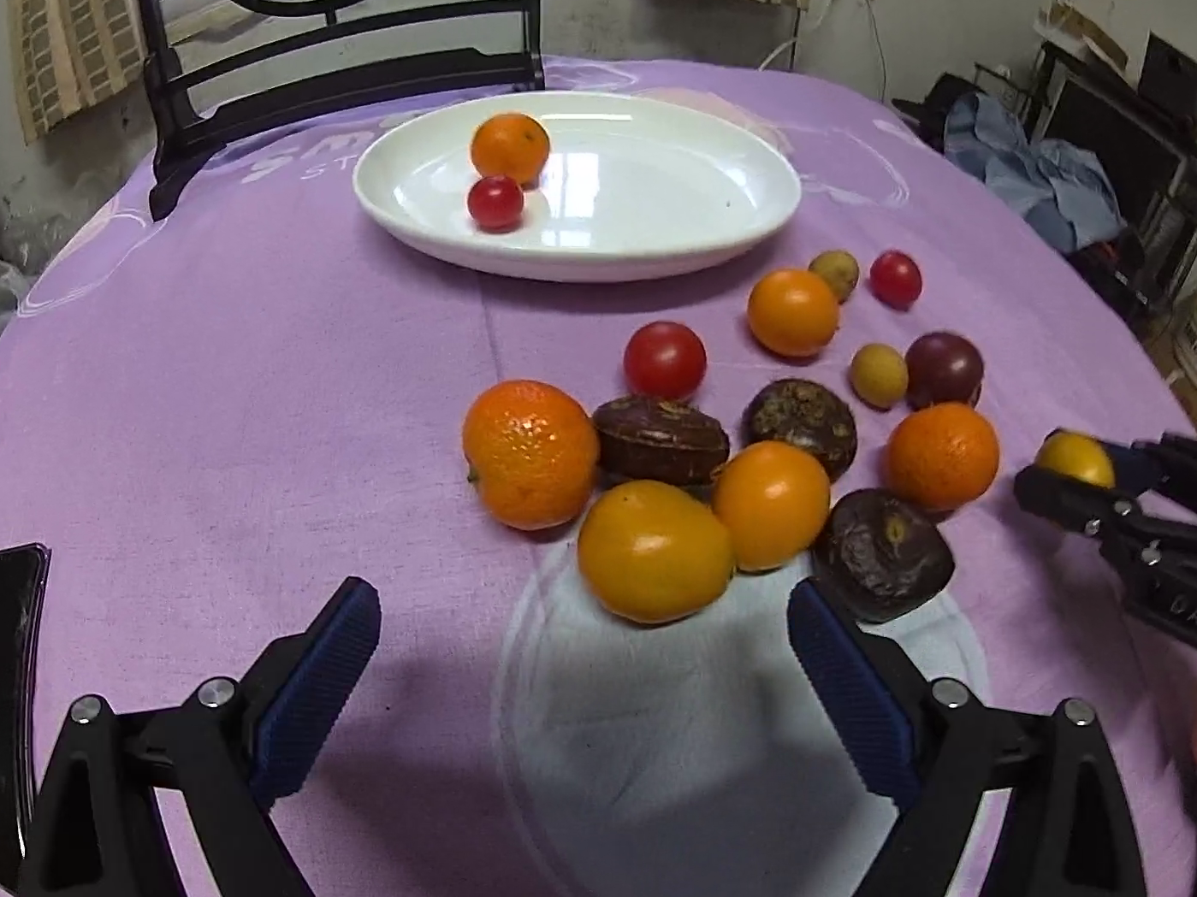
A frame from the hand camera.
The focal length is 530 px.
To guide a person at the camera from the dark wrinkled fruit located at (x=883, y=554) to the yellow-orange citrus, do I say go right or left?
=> Left.
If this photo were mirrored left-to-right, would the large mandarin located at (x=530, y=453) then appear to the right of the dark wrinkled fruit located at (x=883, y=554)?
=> Yes.
